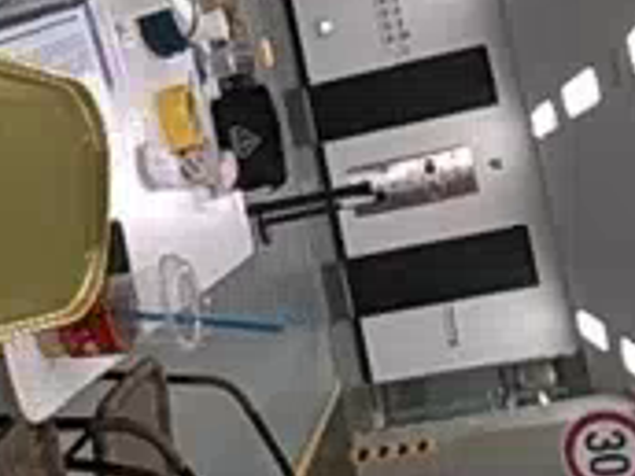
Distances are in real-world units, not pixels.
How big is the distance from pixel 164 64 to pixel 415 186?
7.433 metres

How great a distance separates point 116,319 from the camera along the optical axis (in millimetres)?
784

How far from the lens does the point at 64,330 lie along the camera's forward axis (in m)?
0.771

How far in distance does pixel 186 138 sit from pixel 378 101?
24.954ft

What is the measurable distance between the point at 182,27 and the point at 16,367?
0.787 m

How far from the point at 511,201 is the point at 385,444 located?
3.436 m

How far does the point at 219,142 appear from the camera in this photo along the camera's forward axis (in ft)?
5.619

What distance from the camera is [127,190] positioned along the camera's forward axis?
1136 mm

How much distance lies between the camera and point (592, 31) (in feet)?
18.750

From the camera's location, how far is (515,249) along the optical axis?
8.519 m

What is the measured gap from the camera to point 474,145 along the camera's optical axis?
8.633m

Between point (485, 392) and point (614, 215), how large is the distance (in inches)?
121.49

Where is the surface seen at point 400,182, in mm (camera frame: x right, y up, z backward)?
(871, 607, -8753)

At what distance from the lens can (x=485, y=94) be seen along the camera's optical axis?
28.179ft

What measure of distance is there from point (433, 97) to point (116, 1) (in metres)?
7.774

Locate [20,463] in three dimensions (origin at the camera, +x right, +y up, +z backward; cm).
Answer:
(-45.1, -34.1, -119.5)

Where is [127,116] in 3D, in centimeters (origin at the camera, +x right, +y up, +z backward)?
(-28.7, 18.3, -117.7)

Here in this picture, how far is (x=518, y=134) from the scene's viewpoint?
856.8 cm
